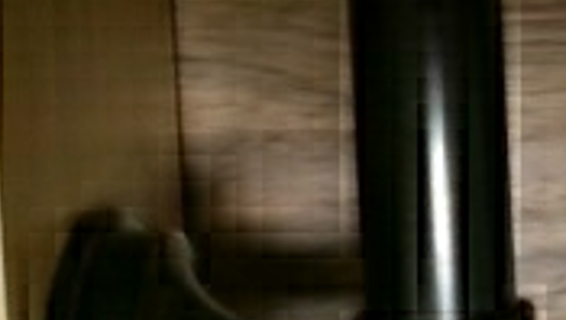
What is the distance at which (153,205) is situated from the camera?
0.19m

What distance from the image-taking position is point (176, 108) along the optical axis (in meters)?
0.20

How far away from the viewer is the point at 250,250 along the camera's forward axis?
0.21m

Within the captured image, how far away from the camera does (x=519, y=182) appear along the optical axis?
0.658 ft

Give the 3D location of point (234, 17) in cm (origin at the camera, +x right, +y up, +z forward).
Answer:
(-1.0, 2.9, 20.6)

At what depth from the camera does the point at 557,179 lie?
0.20 meters

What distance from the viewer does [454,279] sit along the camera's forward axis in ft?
0.40

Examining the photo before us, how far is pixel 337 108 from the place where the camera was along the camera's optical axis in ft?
0.67

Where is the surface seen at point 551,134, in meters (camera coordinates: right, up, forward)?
(0.055, 0.005, 0.199)

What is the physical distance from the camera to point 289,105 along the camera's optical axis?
205 millimetres

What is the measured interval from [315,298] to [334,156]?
30mm

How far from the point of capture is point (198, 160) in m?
0.21

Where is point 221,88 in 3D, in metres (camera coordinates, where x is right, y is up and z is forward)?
(-0.013, 0.015, 0.207)
